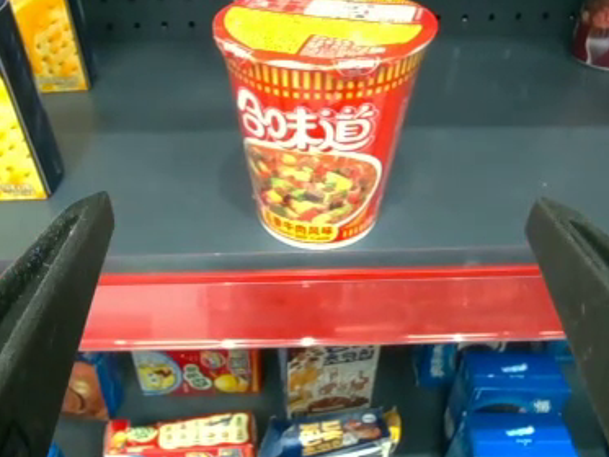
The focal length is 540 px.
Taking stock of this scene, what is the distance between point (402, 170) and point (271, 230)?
0.089 metres

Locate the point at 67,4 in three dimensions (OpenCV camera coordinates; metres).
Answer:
(-0.153, -0.145, 0.340)

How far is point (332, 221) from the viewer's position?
24.3cm

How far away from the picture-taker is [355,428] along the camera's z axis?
1.449 ft

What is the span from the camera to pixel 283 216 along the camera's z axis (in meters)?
0.246

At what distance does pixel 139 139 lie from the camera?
0.329 m

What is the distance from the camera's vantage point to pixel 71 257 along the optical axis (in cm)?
9.9

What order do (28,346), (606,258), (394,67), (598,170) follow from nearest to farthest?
(28,346), (606,258), (394,67), (598,170)

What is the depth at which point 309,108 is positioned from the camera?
0.656 ft

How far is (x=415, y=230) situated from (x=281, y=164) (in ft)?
0.262

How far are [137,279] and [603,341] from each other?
0.641ft

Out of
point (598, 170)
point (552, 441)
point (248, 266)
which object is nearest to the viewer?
point (248, 266)

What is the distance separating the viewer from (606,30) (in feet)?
1.316

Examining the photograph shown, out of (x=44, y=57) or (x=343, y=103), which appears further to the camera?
(x=44, y=57)

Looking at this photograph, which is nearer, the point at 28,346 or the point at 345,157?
the point at 28,346

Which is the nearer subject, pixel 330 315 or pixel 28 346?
pixel 28 346

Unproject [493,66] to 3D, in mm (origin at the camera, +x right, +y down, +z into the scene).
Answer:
(144, -124, 416)

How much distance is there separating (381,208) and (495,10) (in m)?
0.280

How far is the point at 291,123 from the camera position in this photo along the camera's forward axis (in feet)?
0.676

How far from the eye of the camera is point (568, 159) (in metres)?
0.318

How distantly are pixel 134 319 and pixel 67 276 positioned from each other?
15.9cm

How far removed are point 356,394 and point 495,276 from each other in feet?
1.201

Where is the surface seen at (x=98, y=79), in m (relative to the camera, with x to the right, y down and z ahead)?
(-0.153, -0.112, 0.394)
